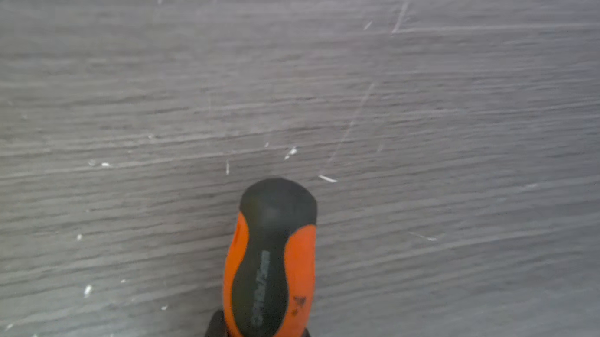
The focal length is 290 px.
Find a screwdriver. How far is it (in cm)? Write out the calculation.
Location: (278, 325)
Edges: (223, 304), (310, 306)
Apparent size = √((310 - 223)² + (306 - 304)²) = 87 px
Real size ≈ 2.3 cm
Depth = focal length × real size / apparent size = 290 × 2.3 / 87 = 7.7 cm
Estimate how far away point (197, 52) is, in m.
0.11
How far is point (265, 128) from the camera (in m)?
0.11
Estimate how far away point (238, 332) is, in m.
0.07
